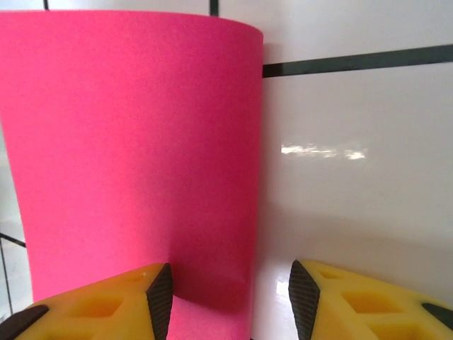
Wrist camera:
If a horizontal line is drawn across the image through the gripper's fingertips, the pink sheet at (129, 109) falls above it.
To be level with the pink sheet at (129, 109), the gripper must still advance 1.3 cm.
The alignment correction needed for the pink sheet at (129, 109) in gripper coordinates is 3.0 cm left and 5.3 cm up.
